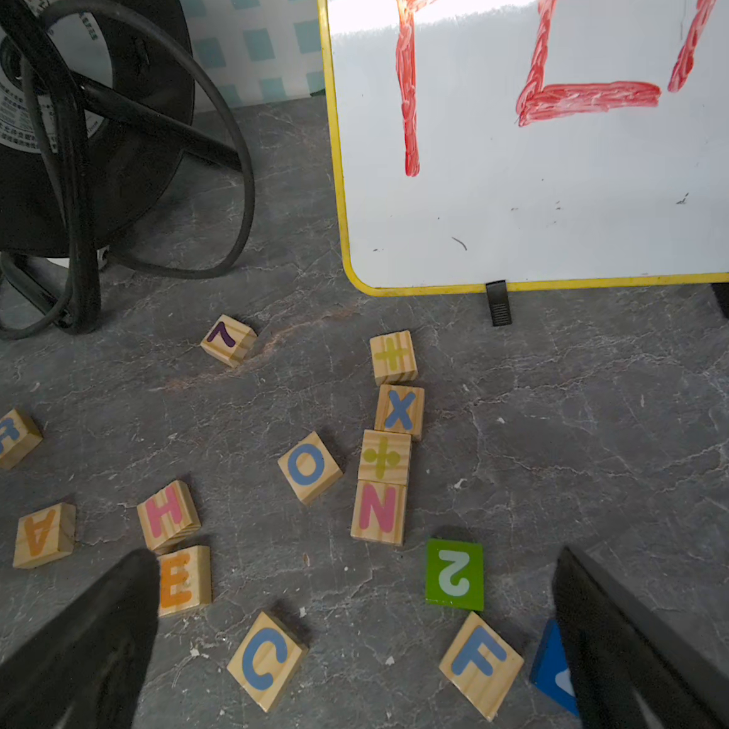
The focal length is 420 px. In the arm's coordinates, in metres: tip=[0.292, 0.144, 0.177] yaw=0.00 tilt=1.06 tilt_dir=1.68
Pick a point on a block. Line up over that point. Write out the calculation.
Block: at (268, 656)
Spot straight below the gripper: (412, 618)
Error right in the image ~ -0.075 m
Error up in the image ~ -0.017 m
Image right, in the arm's axes = (cos(yaw), sin(yaw)) = (cos(0.00), sin(0.00)) = (1.000, 0.000)
Image up, in the arm's axes = (-sin(yaw), cos(yaw)) = (0.000, 1.000)
Move = error right * image right + error up * image up = -0.075 * (1.000, 0.000) + (-0.017) * (0.000, 1.000) = (-0.075, -0.017) m
Goal = tip + move = (0.292, 0.144) + (-0.075, -0.017) = (0.217, 0.127) m
Length of the move = sqrt((-0.075)**2 + (-0.017)**2) = 0.077 m
Lined up before moving (within 0.02 m)? 0.077 >= 0.02, so no
